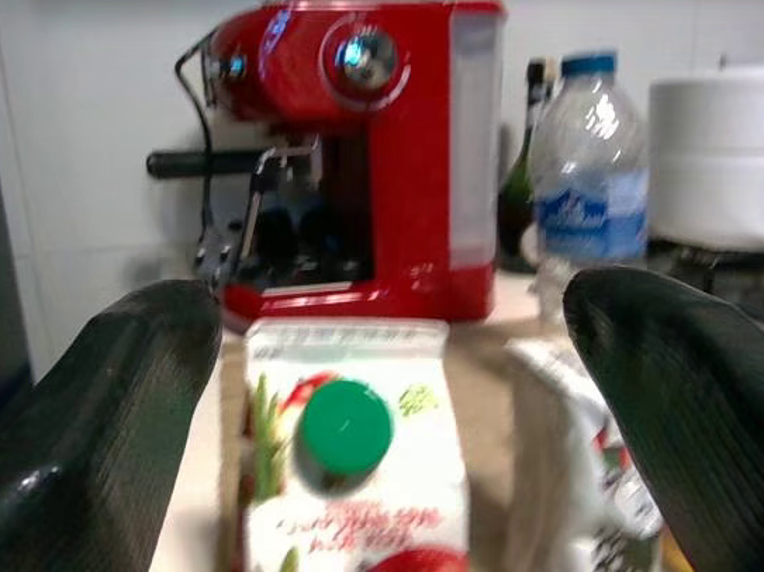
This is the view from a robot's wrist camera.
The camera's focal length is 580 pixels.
Operator: Do you know how wide the green cap at column 348, row 423 is? Answer in cm. Roughly is fine. Just the number.
Robot: 3
